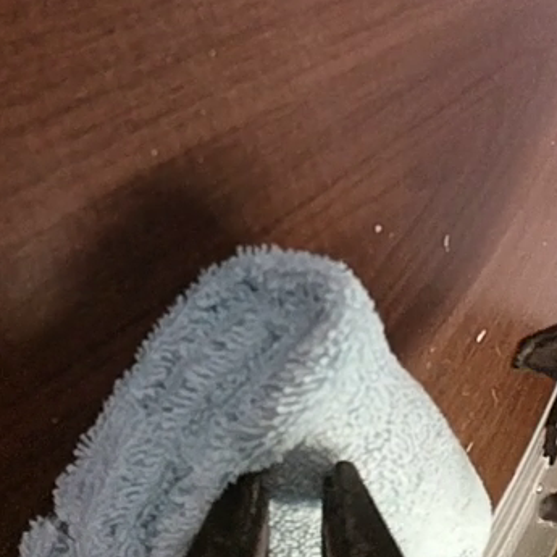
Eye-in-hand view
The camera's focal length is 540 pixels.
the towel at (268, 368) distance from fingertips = 1.1 inches
